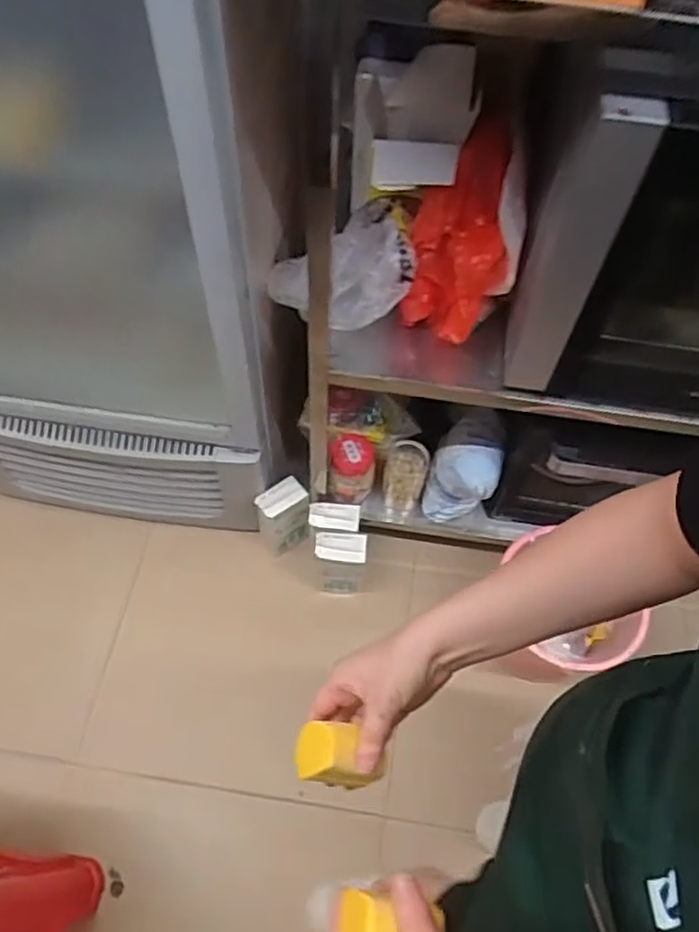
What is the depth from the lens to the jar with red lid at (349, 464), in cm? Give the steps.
Edges: (352, 432), (351, 504)
Physical size across the line of sight ~ 15.0 cm
Size in the image = sqrt((352 - 351)**2 + (504 - 432)**2) = 72 px
Focal length ~ 670 px
Depth = focal length * physical size / size in the image = 670 * 15.0 / 72 = 139.6 cm
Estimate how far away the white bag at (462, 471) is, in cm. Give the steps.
Edges: (480, 407), (446, 522)
Physical size across the line of sight ~ 25.3 cm
Size in the image = sqrt((480 - 446)**2 + (522 - 407)**2) = 120 px
Depth = focal length * physical size / size in the image = 670 * 25.3 / 120 = 141.3 cm
